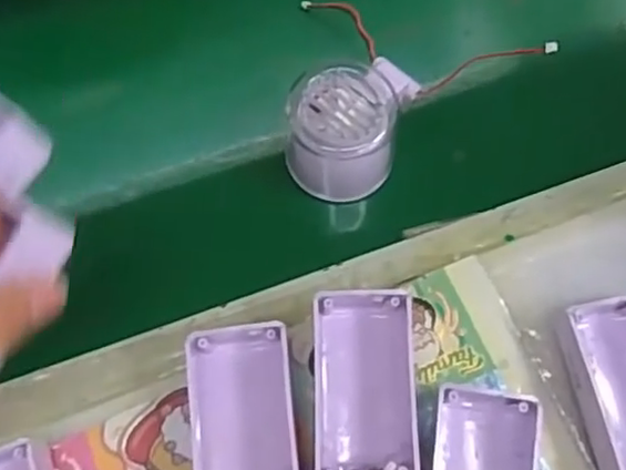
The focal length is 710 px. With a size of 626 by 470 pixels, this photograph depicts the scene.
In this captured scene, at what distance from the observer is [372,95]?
0.350 m

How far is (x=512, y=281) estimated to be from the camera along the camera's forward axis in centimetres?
35.0

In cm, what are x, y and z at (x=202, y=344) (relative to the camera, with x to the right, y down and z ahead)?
(-4.8, 4.7, 31.8)

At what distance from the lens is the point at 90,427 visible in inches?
12.96

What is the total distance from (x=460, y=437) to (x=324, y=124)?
0.159 metres

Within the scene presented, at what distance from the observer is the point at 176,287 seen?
0.384 m

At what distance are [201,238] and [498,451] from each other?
18.4 centimetres

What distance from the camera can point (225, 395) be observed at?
12.93 inches

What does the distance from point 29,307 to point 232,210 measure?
166 millimetres

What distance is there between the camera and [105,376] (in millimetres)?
348

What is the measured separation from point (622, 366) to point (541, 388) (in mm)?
42

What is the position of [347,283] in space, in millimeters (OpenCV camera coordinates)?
(18, 24, 364)

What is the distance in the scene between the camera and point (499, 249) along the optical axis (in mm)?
355

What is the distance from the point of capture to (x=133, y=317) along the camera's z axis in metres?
0.374

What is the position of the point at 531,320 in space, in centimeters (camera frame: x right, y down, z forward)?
(10.7, 4.1, 34.5)

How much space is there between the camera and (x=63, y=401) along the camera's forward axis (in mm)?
345

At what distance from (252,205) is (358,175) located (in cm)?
6.3
